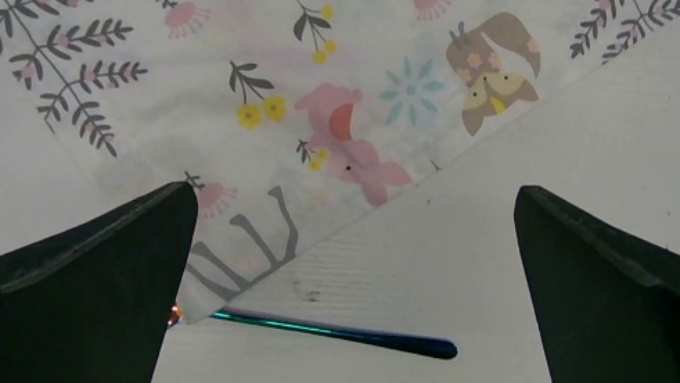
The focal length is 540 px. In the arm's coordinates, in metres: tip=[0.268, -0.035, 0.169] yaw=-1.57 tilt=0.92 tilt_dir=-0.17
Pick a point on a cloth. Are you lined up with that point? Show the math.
Cloth: at (277, 0)
Spot straight below the gripper: (306, 167)
Offset right in the picture ≈ -0.017 m
Offset up in the picture ≈ 0.092 m
Picture right, in the arm's axes = (cos(yaw), sin(yaw)) = (cos(-1.57), sin(-1.57)) = (0.001, -1.000)
Picture up, in the arm's axes = (-sin(yaw), cos(yaw)) = (1.000, 0.001)
Move = offset right × picture right + offset up × picture up = -0.017 × (0.001, -1.000) + 0.092 × (1.000, 0.001) = (0.092, 0.017) m
Target = tip + move = (0.268, -0.035) + (0.092, 0.017) = (0.360, -0.018) m
Length of the move = √(0.092² + 0.017²) = 0.094 m
Lined up (within 0.02 m)? 0.094 ≥ 0.02, so no
